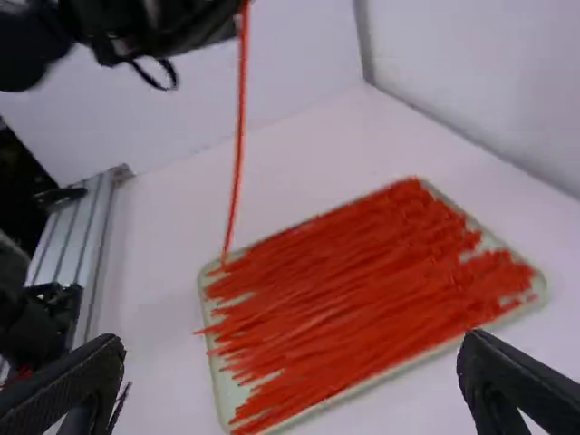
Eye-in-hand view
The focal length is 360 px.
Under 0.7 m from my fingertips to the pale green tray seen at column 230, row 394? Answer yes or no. Yes.
